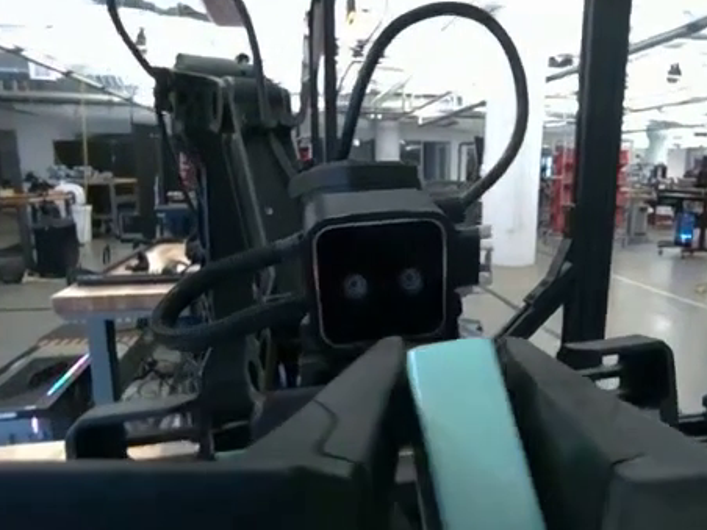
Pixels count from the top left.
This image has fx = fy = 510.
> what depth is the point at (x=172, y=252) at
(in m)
1.98
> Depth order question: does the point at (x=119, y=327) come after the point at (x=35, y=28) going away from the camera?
No
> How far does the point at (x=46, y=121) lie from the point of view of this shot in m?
5.12
